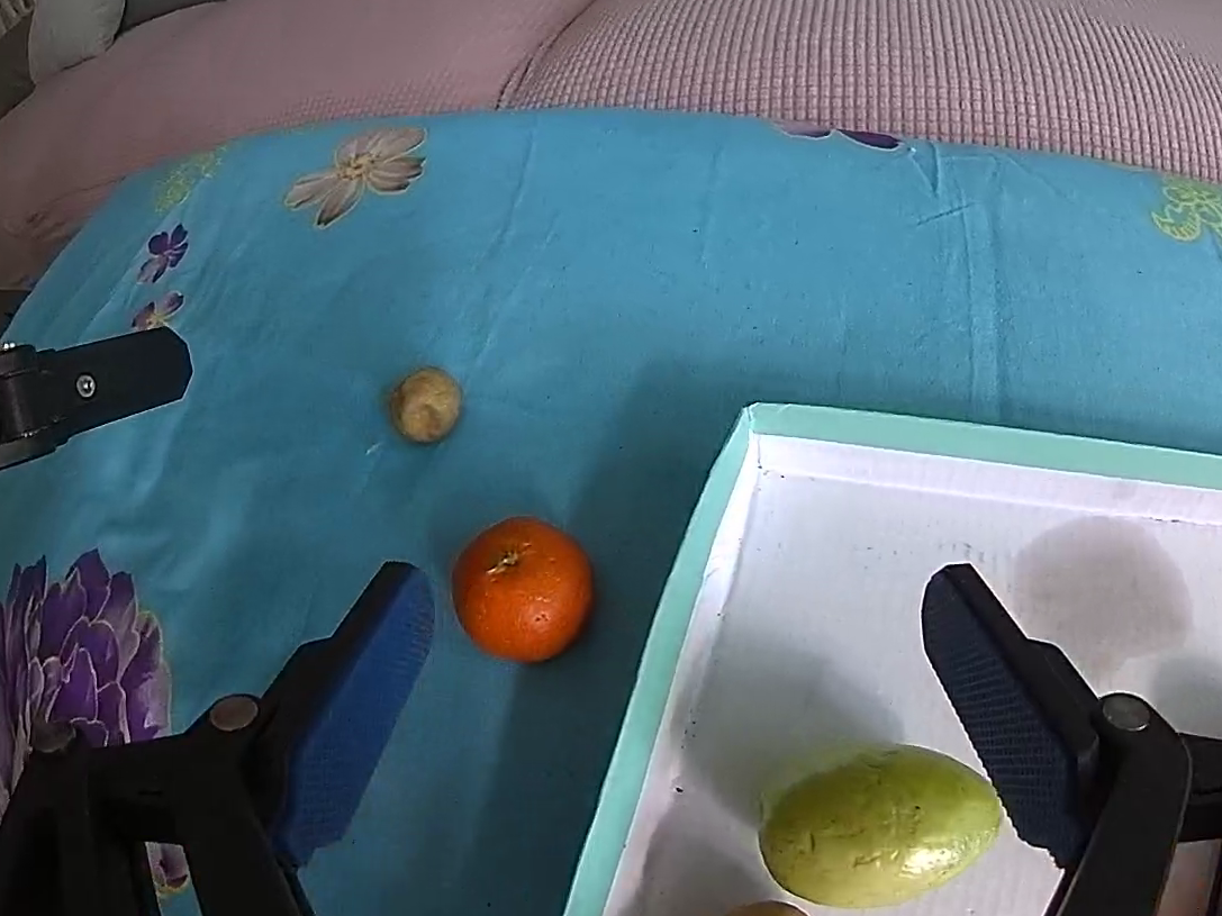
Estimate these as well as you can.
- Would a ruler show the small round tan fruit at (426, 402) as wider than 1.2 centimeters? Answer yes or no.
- yes
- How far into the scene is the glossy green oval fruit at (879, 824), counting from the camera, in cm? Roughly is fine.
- 11 centimeters
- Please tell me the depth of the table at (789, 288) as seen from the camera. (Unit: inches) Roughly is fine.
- 10 inches
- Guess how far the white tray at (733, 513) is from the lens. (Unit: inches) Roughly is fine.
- 7 inches
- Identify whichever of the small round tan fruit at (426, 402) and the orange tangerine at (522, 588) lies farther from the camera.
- the small round tan fruit
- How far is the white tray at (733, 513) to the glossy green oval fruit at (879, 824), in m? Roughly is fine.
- 0.09 meters
